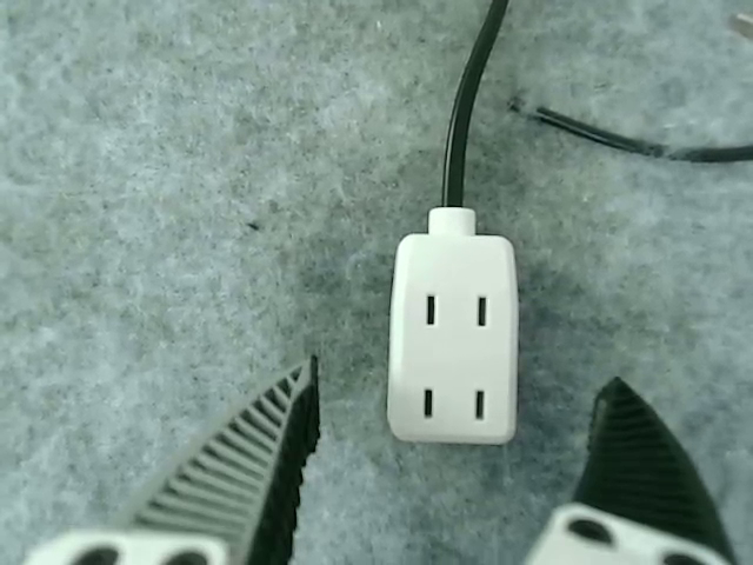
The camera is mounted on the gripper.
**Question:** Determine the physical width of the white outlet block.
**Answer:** approximately 2.8 cm

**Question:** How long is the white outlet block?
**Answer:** approximately 5.2 cm

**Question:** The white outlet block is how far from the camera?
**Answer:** approximately 11.7 cm

